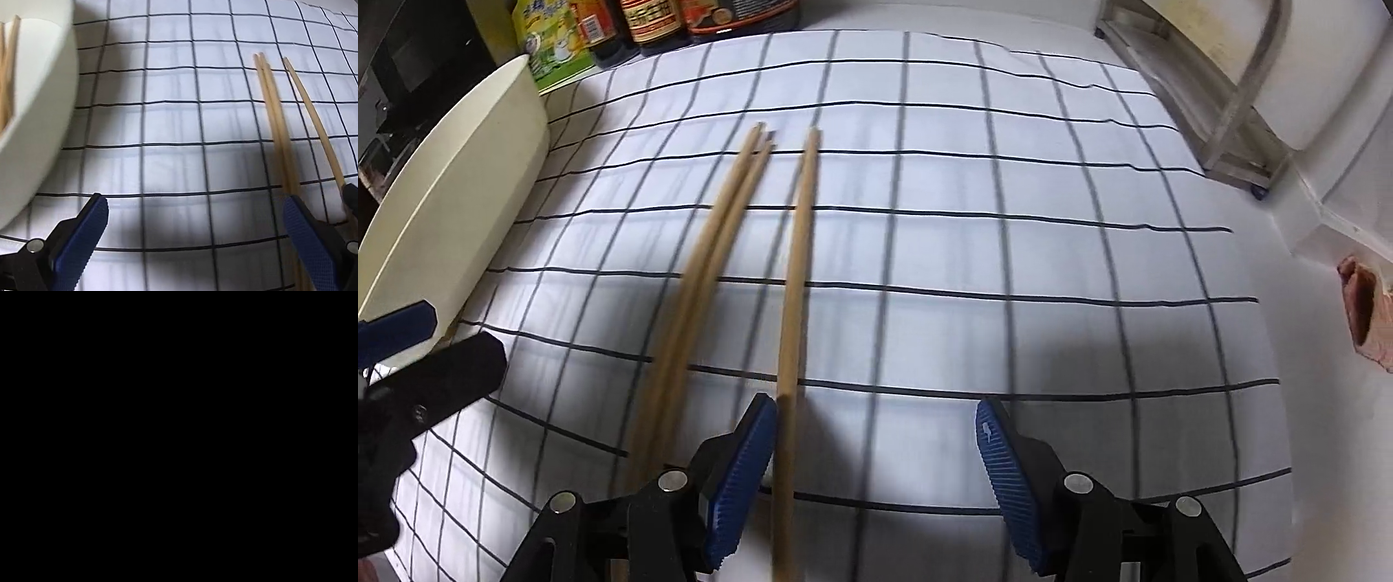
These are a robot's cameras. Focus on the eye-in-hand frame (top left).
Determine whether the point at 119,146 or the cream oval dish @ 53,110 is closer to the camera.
The cream oval dish @ 53,110.

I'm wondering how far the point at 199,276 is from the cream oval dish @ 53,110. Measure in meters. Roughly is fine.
0.14 m.

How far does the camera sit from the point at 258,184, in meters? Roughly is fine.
0.17 m.

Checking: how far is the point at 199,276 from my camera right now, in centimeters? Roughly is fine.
15 cm.

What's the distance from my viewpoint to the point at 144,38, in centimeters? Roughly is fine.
24 cm.

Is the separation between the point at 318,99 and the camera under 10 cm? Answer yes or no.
No.

